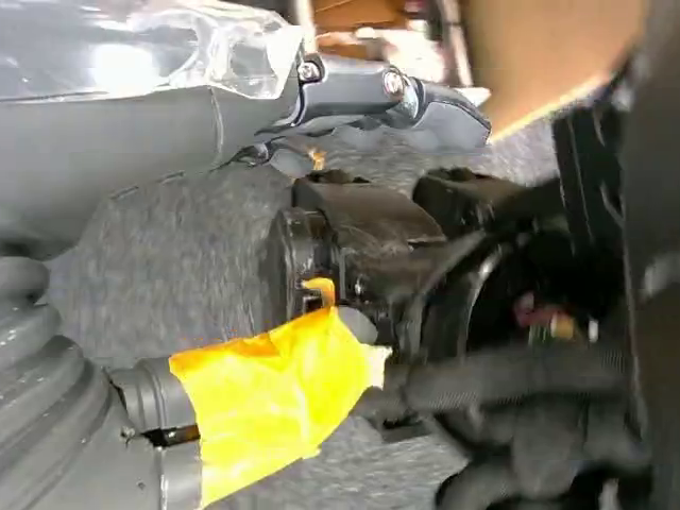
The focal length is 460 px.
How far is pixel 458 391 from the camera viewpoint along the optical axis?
0.172 metres

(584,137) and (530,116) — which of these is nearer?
(584,137)

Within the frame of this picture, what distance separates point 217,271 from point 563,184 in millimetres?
808

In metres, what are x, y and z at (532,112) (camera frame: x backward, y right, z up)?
(-0.880, 0.384, 0.285)

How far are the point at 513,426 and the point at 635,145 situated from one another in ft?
0.334

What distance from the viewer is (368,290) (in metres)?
0.327

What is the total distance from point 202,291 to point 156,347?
5.09 inches

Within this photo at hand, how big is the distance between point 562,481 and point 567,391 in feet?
0.103

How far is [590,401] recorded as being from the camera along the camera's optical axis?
133 millimetres

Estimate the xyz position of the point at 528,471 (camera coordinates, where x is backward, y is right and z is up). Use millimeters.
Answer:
(-145, 62, -72)

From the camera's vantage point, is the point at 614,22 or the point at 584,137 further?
the point at 614,22

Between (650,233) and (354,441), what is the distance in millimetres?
936

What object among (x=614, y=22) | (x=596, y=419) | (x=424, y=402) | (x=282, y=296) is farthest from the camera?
(x=614, y=22)

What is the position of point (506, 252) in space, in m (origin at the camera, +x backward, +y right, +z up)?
(-0.205, 0.077, 0.001)

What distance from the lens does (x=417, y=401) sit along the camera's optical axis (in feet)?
0.605

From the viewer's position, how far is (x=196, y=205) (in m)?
0.906

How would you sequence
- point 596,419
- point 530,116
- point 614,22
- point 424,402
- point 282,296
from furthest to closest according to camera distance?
point 530,116, point 614,22, point 282,296, point 424,402, point 596,419

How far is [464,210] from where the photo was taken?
1.626ft

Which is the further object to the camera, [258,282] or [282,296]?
[258,282]

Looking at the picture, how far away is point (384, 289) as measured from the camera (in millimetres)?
312

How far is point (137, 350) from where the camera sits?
2.787ft

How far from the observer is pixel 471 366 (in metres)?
0.170
